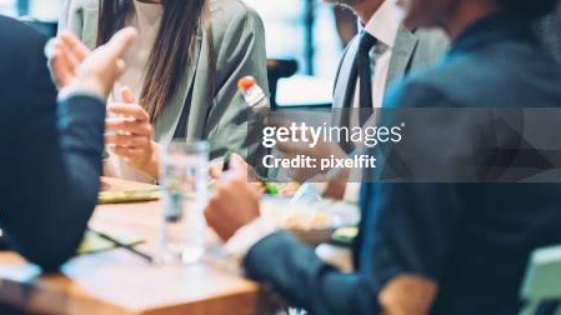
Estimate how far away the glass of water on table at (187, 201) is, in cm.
316.9
